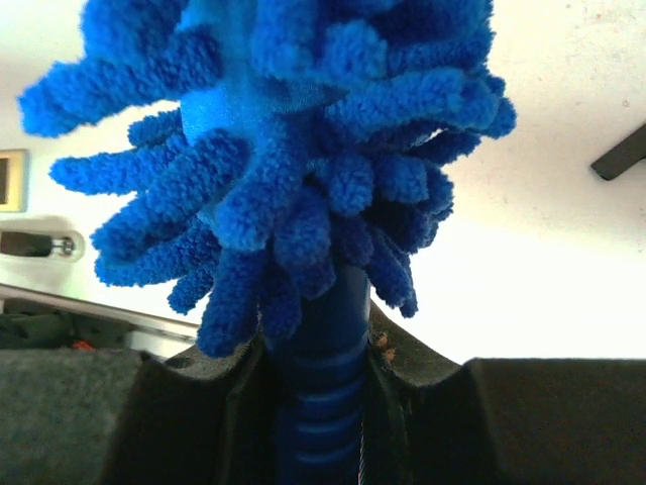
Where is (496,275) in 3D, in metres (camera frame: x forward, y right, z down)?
(0.353, 0.154, 0.025)

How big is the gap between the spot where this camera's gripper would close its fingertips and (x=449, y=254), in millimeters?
246

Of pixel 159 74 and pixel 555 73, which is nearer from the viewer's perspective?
pixel 159 74

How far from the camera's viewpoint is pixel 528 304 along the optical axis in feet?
1.133

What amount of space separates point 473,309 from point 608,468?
350 mm

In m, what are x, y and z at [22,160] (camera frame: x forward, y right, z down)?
(0.505, -0.381, -0.110)

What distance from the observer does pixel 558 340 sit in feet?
1.110

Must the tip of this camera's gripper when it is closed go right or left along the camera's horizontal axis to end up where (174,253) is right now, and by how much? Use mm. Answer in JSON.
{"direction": "left", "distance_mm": 28}

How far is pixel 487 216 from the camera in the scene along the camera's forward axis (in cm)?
35.6

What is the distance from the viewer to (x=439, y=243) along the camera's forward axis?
14.46 inches

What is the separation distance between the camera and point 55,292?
49.8cm

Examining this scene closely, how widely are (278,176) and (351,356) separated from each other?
0.049 meters

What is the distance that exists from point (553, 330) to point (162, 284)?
397 millimetres

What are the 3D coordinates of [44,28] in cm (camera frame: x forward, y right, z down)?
(51.1, -35.7, -28.1)

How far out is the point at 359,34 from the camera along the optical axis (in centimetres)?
6.5

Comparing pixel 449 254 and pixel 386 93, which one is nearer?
pixel 386 93

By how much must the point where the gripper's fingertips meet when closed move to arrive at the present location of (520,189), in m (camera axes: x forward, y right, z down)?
(0.199, 0.176, -0.068)

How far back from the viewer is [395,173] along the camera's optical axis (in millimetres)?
78

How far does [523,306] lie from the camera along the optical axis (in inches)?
13.64

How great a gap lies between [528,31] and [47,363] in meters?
0.426

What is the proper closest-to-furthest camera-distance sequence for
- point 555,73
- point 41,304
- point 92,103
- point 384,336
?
point 92,103
point 384,336
point 555,73
point 41,304

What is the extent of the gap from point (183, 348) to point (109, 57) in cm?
42.7

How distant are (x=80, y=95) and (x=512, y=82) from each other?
37.7 cm

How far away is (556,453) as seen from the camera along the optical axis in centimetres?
3.0

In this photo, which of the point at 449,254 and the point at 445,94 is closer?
the point at 445,94

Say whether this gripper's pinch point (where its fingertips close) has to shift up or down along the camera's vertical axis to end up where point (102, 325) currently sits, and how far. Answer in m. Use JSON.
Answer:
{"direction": "down", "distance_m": 0.075}

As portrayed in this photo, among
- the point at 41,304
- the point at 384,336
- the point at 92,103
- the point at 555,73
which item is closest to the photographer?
the point at 92,103
